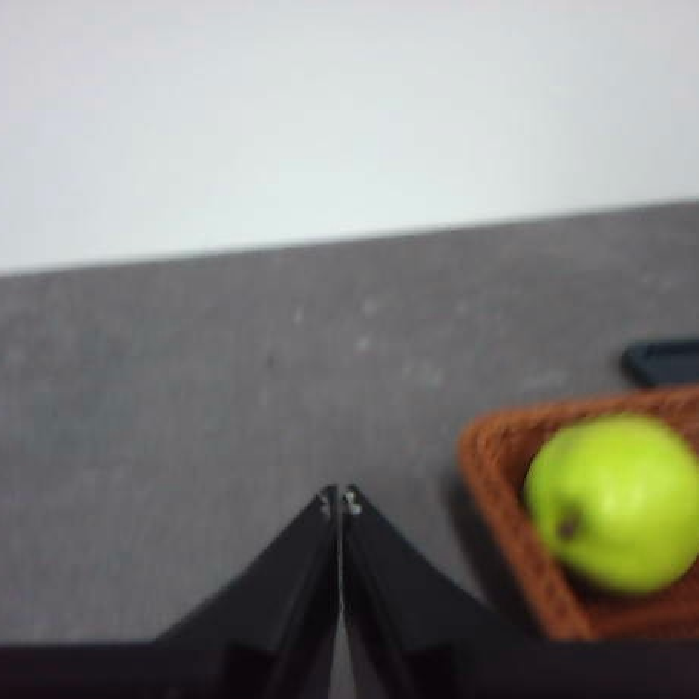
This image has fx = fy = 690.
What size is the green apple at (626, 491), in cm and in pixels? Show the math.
Actual size ≈ 7.5 cm
Endpoints: (569, 569), (672, 431)
Size in the image = sqrt((672 - 569)^2 + (569 - 431)^2) = 172 px
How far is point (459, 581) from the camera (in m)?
0.332
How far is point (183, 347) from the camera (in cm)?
57.4
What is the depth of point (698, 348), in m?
0.511
